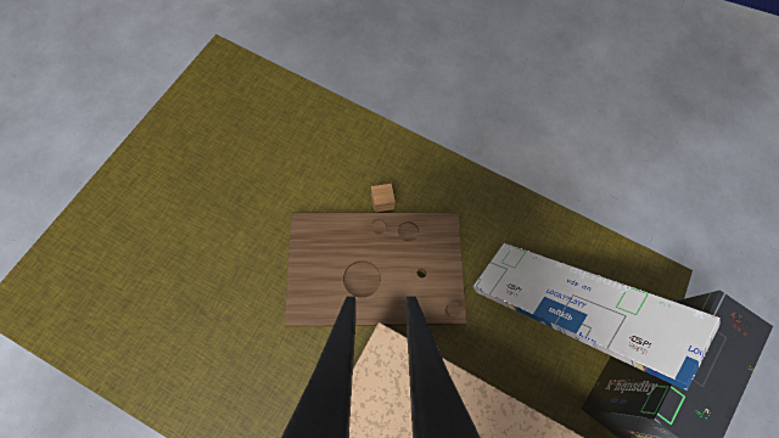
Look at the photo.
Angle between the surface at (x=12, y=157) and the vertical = 90°
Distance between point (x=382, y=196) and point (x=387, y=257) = 7 centimeters
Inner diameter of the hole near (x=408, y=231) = 2 centimeters
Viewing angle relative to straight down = 20°
